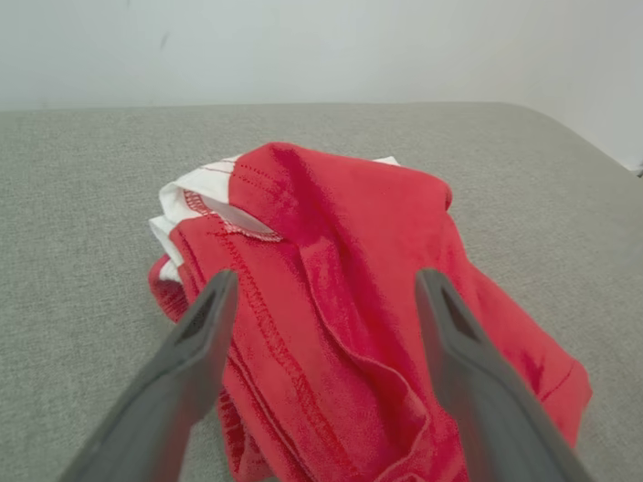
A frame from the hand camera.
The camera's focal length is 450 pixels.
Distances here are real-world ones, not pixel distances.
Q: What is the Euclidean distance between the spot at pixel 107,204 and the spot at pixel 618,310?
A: roughly 34.0 cm
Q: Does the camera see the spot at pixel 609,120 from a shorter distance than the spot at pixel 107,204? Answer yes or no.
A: no
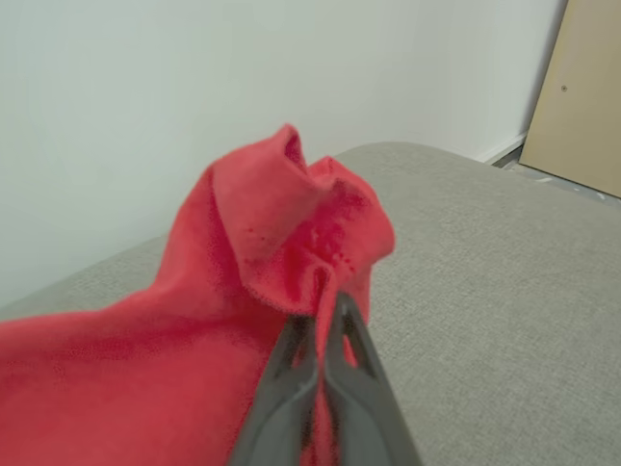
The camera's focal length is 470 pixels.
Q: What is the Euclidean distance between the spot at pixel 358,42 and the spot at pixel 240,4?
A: roughly 19.8 cm
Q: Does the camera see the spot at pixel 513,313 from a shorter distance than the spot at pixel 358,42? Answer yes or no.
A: yes
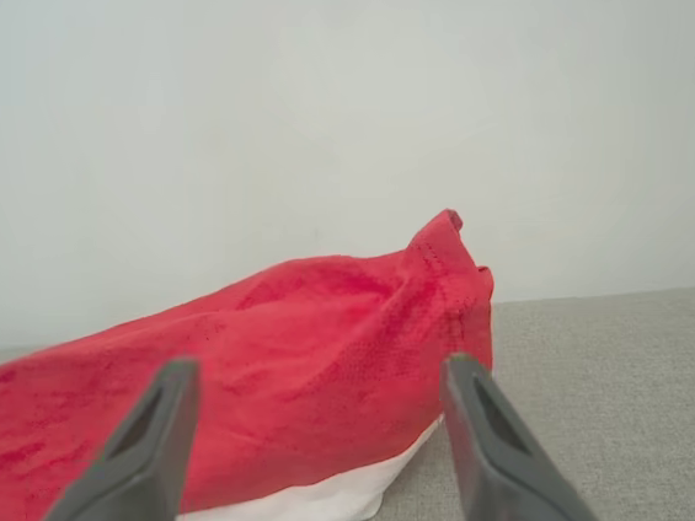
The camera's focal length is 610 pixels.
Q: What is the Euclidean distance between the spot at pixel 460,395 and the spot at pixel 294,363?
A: roughly 16.7 cm
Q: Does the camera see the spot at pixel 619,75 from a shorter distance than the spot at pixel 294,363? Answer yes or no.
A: no
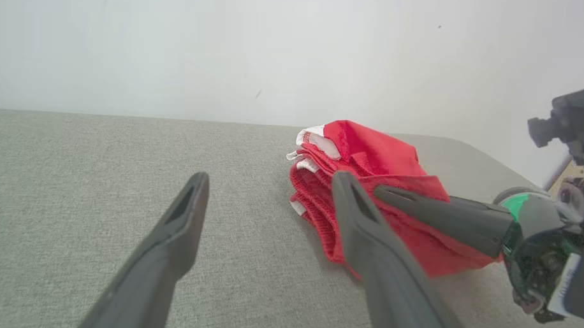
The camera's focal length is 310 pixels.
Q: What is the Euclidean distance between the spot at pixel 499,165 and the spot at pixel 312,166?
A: roughly 52.1 cm
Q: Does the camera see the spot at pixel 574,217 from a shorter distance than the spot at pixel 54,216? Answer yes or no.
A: yes
